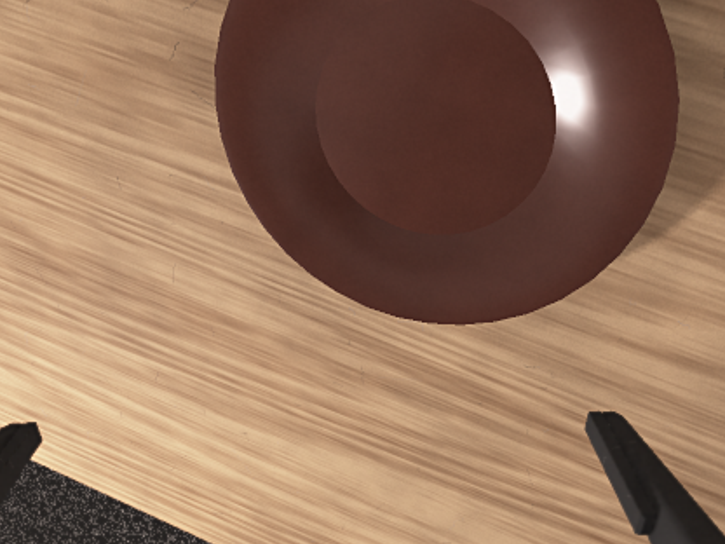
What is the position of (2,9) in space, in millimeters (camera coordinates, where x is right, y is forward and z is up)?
(-146, 230, 107)

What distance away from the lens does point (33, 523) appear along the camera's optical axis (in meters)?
2.33

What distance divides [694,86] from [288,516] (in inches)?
13.13

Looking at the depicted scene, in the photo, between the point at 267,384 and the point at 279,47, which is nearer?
the point at 279,47

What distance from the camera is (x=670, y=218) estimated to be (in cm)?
18.8

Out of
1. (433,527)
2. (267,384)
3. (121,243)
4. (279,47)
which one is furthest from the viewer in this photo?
(433,527)

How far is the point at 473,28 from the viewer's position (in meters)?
0.17

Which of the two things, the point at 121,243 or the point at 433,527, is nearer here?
the point at 121,243

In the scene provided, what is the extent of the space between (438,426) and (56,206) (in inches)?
8.63

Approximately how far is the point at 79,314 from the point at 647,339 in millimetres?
294

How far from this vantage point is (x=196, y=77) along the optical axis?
0.22 metres

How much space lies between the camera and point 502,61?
0.17 meters

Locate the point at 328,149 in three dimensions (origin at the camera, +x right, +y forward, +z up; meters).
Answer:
(-0.013, 0.212, 0.046)

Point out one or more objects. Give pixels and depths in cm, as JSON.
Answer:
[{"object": "plate", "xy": [447, 112], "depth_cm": 18.9}]

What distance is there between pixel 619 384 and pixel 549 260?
73 mm

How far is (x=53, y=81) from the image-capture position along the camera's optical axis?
9.51 inches

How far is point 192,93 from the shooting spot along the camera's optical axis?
0.22 metres

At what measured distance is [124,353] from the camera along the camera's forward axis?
1.090 feet
